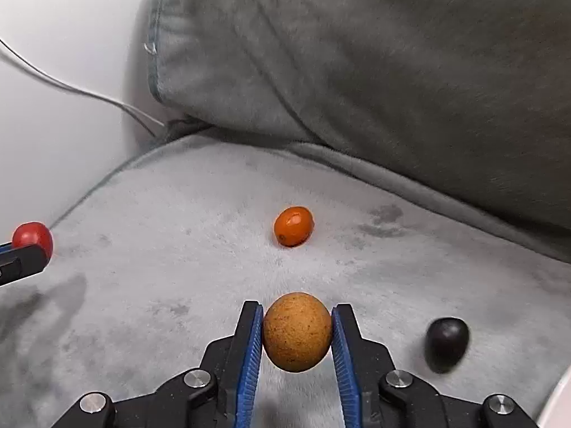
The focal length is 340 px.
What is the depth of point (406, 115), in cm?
20.9
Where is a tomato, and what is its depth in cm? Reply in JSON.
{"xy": [32, 232], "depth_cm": 17.9}
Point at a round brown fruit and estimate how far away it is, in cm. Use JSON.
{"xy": [298, 321], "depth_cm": 10.8}
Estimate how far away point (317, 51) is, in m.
0.219
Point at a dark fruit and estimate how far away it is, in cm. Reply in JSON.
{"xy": [447, 341], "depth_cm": 14.3}
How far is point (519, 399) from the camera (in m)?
0.129
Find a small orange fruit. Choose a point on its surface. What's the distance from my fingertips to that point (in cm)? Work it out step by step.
Where the fingertips would meet: at (295, 320), depth ≈ 12.9 cm
Small orange fruit: at (292, 227), depth ≈ 22.5 cm
Forward = object depth − fingertip depth = 22.5 − 12.9 = 9.6 cm
Right of the fingertips ≈ -0.2 cm
Down from the fingertips ≈ -3.5 cm
Straight-line distance = √(forward² + right² + down²) = √(9.6² + (-0.2)² + (-3.5)²) = 10.2 cm
